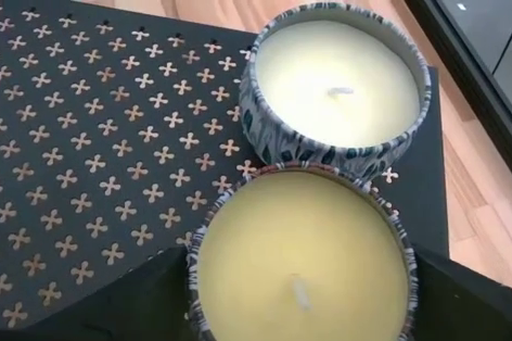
If you read the image row by row starting at the top edge, which of the round cream candle at (337, 83) or the cream-wax patterned bowl candle at (303, 286) comes up first?
Answer:
The round cream candle
If an object sitting exactly at the photo's centre swapped places with the round cream candle at (337, 83), which way would that object move, left or right?
Answer:
Right
